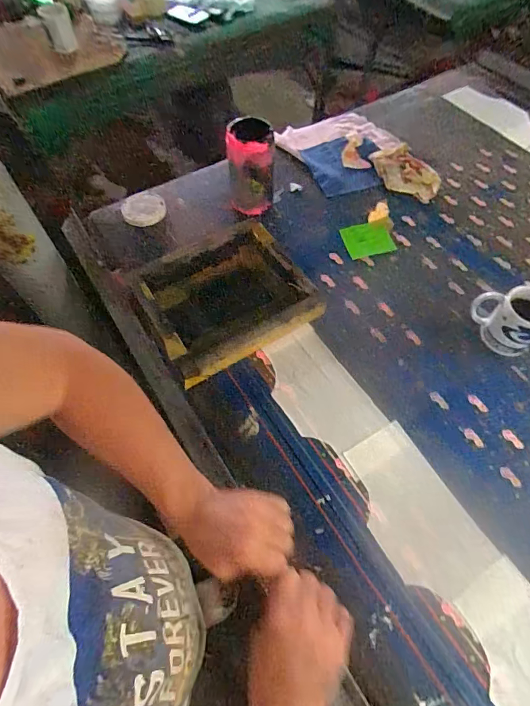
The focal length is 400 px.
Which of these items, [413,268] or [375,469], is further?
[413,268]

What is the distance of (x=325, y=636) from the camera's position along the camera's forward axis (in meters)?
0.415

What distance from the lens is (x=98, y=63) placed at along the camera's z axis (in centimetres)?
131.8

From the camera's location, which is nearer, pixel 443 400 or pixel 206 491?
pixel 206 491

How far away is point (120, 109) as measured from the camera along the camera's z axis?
4.660ft

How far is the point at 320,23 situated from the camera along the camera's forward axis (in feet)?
6.065

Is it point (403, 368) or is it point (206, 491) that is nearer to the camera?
point (206, 491)

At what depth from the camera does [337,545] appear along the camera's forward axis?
570mm

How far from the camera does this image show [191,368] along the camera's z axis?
0.674 meters

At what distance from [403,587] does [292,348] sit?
398 mm

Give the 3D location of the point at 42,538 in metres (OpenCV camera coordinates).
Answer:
(-0.161, 0.134, 0.290)

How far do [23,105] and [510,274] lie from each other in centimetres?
151.0

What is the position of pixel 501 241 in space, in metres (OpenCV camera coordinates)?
(0.515, -0.243, 0.874)

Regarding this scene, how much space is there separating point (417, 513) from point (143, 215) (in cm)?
78.5

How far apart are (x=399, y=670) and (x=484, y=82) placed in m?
1.445

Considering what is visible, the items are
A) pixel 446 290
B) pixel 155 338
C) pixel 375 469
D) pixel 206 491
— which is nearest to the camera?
pixel 206 491

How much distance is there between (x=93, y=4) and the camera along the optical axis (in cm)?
140.5

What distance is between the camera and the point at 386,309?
77.5cm

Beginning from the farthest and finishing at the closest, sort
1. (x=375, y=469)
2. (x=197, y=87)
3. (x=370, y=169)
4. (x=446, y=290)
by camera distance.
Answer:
1. (x=197, y=87)
2. (x=370, y=169)
3. (x=446, y=290)
4. (x=375, y=469)

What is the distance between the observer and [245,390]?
68.9 cm

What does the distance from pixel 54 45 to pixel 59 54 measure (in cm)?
2.5

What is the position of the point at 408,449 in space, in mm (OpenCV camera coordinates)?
(225, 152, 630)

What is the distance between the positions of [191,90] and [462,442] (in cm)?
145.7
